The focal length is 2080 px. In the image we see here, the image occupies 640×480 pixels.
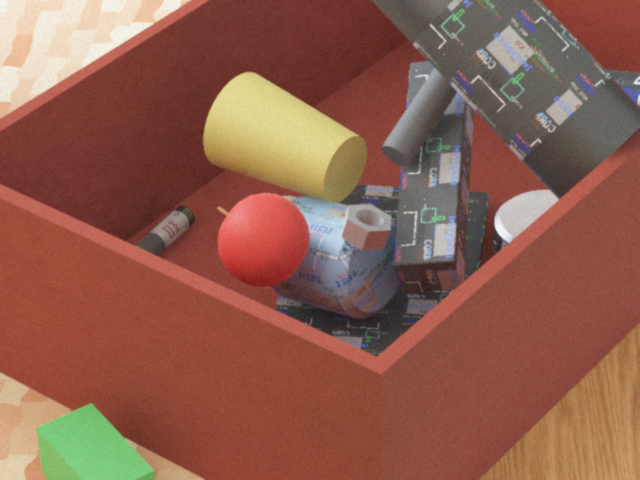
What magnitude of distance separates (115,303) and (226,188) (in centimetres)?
34.0

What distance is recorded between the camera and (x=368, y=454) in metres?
1.324

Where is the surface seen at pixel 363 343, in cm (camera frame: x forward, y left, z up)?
(154.9, -3.2, -7.7)

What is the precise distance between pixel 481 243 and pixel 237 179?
0.229 metres

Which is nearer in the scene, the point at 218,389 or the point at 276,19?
the point at 218,389

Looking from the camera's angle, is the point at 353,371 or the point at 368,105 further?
the point at 368,105

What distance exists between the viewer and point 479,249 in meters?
1.641

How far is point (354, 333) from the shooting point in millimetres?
1559

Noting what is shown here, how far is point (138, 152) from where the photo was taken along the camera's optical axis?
1656mm

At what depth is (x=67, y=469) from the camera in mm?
1416

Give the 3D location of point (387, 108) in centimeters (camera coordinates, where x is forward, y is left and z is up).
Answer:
(183.6, -5.9, 11.6)

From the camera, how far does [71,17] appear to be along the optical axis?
6.526ft

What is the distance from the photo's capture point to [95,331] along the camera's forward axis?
1.450 m

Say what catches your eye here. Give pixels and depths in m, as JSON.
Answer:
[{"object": "battery", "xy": [167, 231], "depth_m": 1.665}, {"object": "box", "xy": [435, 199], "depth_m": 1.540}]

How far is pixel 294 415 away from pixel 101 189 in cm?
35.5

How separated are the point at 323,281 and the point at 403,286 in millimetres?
61

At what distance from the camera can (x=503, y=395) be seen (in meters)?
1.432
